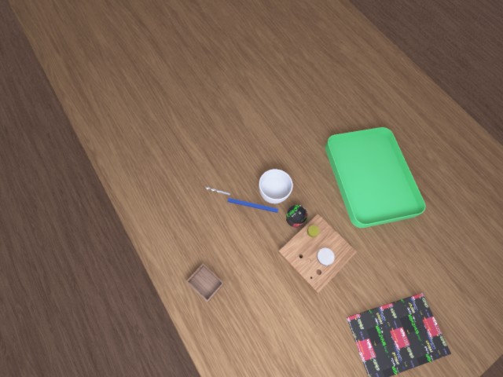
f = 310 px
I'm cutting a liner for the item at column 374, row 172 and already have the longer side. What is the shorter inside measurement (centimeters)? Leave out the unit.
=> 19.5
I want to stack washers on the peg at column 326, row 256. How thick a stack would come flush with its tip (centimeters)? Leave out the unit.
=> 1.0
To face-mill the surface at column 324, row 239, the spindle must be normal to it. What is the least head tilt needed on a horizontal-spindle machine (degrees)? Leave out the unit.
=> 90
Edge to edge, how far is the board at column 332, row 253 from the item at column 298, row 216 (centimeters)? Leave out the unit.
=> 0.7
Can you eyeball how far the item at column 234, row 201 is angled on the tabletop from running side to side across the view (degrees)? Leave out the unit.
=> 12
